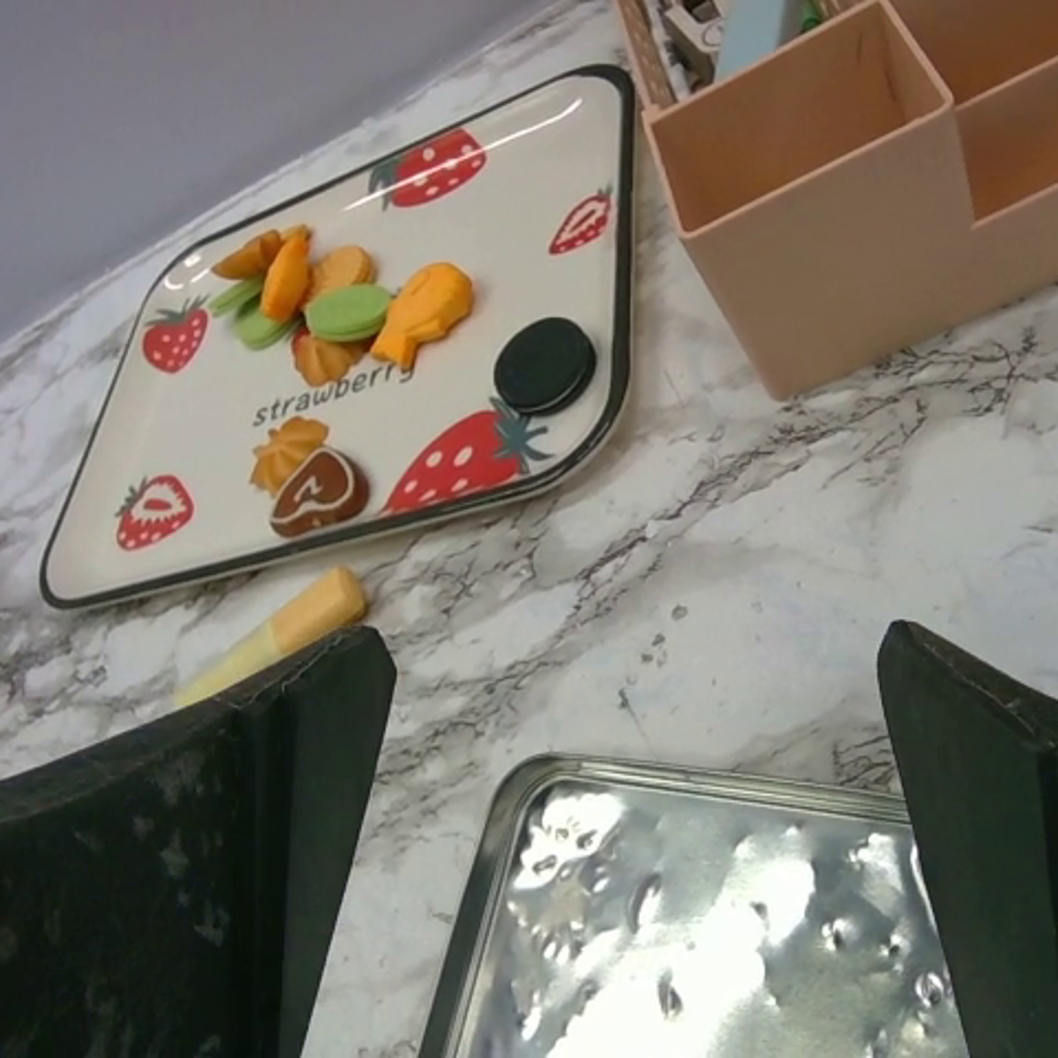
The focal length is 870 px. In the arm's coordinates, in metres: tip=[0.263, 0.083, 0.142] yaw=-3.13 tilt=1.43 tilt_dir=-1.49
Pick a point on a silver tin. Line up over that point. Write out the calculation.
Silver tin: pixel (660, 913)
Spot straight below the gripper: (835, 812)
Offset right in the picture: about -0.056 m
Offset up in the picture: about -0.023 m
Picture right, in the arm's axes = (cos(yaw), sin(yaw)) = (cos(-3.13), sin(-3.13)) = (-1.000, -0.012)
Picture up, in the arm's axes = (-sin(yaw), cos(yaw)) = (0.012, -1.000)
Move = offset right * picture right + offset up * picture up = -0.056 * (-1.000, -0.012) + (-0.023) * (0.012, -1.000) = (0.056, 0.024) m
Goal = tip + move = (0.263, 0.083) + (0.056, 0.024) = (0.319, 0.107) m
Length of the move = sqrt(0.056^2 + 0.024^2) = 0.061 m
Lined up before the move (within 0.02 m)? 0.061 >= 0.02, so no
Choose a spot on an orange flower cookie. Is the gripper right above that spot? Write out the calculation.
Orange flower cookie: pixel (292, 441)
Spot straight below the gripper: (835, 812)
Offset right in the picture: about -0.243 m
Offset up in the picture: about 0.199 m
Picture right, in the arm's axes = (cos(yaw), sin(yaw)) = (cos(-3.13), sin(-3.13)) = (-1.000, -0.012)
Picture up, in the arm's axes = (-sin(yaw), cos(yaw)) = (0.012, -1.000)
Move = offset right * picture right + offset up * picture up = -0.243 * (-1.000, -0.012) + 0.199 * (0.012, -1.000) = (0.245, -0.196) m
Goal = tip + move = (0.263, 0.083) + (0.245, -0.196) = (0.508, -0.113) m
Length of the move = sqrt(0.245^2 + (-0.196)^2) = 0.314 m
Lined up (within 0.02 m)? 0.314 >= 0.02, so no
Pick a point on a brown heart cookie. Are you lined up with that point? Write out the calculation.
Brown heart cookie: pixel (327, 490)
Spot straight below the gripper: (835, 812)
Offset right in the picture: about -0.212 m
Offset up in the picture: about 0.162 m
Picture right, in the arm's axes = (cos(yaw), sin(yaw)) = (cos(-3.13), sin(-3.13)) = (-1.000, -0.012)
Picture up, in the arm's axes = (-sin(yaw), cos(yaw)) = (0.012, -1.000)
Move = offset right * picture right + offset up * picture up = -0.212 * (-1.000, -0.012) + 0.162 * (0.012, -1.000) = (0.214, -0.159) m
Goal = tip + move = (0.263, 0.083) + (0.214, -0.159) = (0.477, -0.076) m
Length of the move = sqrt(0.214^2 + (-0.159)^2) = 0.267 m
Lined up (within 0.02 m)? 0.267 >= 0.02, so no
